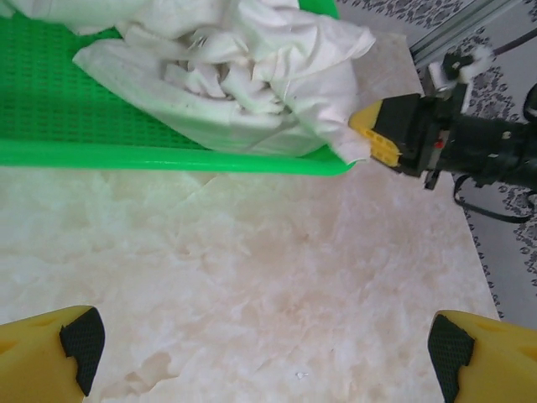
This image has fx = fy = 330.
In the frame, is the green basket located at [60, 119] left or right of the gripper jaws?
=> left
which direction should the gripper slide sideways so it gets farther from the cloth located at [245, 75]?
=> right
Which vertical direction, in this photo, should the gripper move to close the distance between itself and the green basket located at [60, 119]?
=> up
